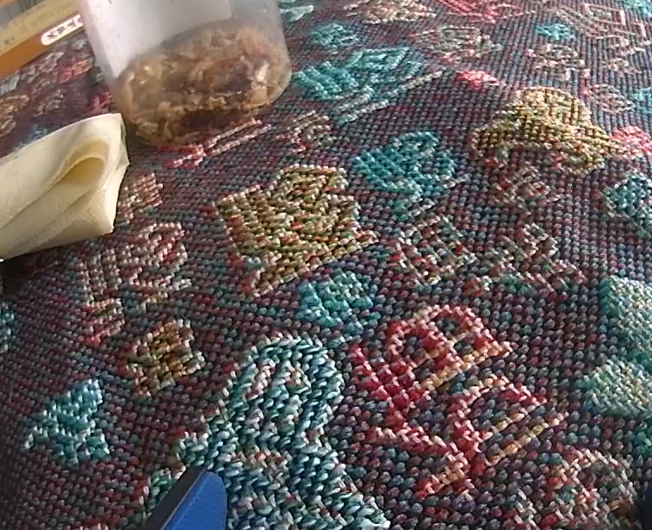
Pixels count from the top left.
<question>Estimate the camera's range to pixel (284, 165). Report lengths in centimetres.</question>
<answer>approx. 19.3 centimetres</answer>
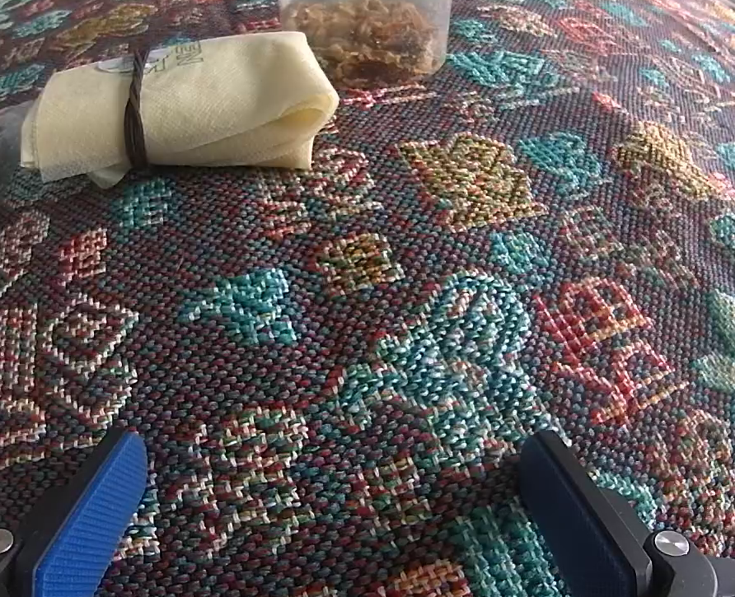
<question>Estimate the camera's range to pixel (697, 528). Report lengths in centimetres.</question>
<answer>approx. 10.5 centimetres</answer>
